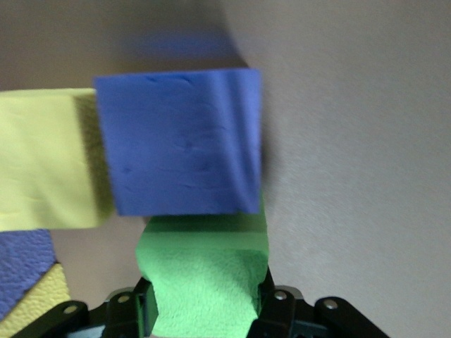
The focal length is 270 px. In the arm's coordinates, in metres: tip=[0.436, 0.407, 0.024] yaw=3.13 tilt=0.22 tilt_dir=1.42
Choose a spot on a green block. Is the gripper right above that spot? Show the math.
Green block: at (204, 278)
Going straight down, the gripper lands at: (209, 269)
Gap right in the picture: about 0.001 m
Gap up in the picture: about 0.023 m (measured in the arm's xy plane; from this camera angle, the point appears below the landing spot)
Picture right, in the arm's axes = (cos(yaw), sin(yaw)) = (cos(3.13), sin(3.13)) = (-1.000, 0.012)
Picture up, in the arm's axes = (-sin(yaw), cos(yaw)) = (-0.012, -1.000)
Move = gap right * picture right + gap up * picture up = 0.001 * (-1.000, 0.012) + 0.023 * (-0.012, -1.000) = (-0.001, -0.023) m
Target = tip + move = (0.436, 0.407) + (-0.001, -0.023) = (0.435, 0.384) m
Distance to move = sqrt((-0.001)^2 + (-0.023)^2) = 0.023 m
Lined up (within 0.02 m)? 0.023 >= 0.02, so no
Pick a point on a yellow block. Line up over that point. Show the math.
Yellow block: at (42, 162)
Going straight down, the gripper lands at: (209, 269)
Gap right in the picture: about -0.064 m
Gap up in the picture: about 0.078 m
Picture right, in the arm's axes = (cos(yaw), sin(yaw)) = (cos(3.13), sin(3.13)) = (-1.000, 0.012)
Picture up, in the arm's axes = (-sin(yaw), cos(yaw)) = (-0.012, -1.000)
Move = gap right * picture right + gap up * picture up = -0.064 * (-1.000, 0.012) + 0.078 * (-0.012, -1.000) = (0.063, -0.079) m
Target = tip + move = (0.436, 0.407) + (0.063, -0.079) = (0.499, 0.328) m
Distance to move = sqrt(0.063^2 + (-0.079)^2) = 0.101 m
Lined up already (within 0.02 m)? 0.101 >= 0.02, so no
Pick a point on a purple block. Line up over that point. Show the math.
Purple block: at (180, 145)
Going straight down, the gripper lands at: (209, 269)
Gap right in the picture: about -0.006 m
Gap up in the picture: about 0.085 m
Picture right, in the arm's axes = (cos(yaw), sin(yaw)) = (cos(3.13), sin(3.13)) = (-1.000, 0.012)
Picture up, in the arm's axes = (-sin(yaw), cos(yaw)) = (-0.012, -1.000)
Move = gap right * picture right + gap up * picture up = -0.006 * (-1.000, 0.012) + 0.085 * (-0.012, -1.000) = (0.005, -0.085) m
Target = tip + move = (0.436, 0.407) + (0.005, -0.085) = (0.441, 0.322) m
Distance to move = sqrt(0.005^2 + (-0.085)^2) = 0.085 m
Lined up already (within 0.02 m)? 0.085 >= 0.02, so no
